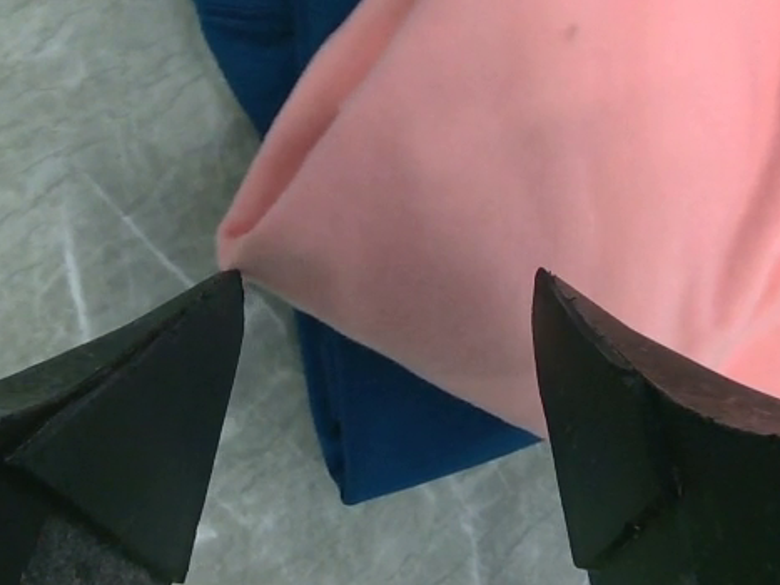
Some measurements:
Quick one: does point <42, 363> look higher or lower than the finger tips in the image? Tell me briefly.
Point <42, 363> is lower in the image.
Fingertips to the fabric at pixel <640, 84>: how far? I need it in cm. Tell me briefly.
8.7 cm, roughly.
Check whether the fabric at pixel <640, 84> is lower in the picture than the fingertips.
No.
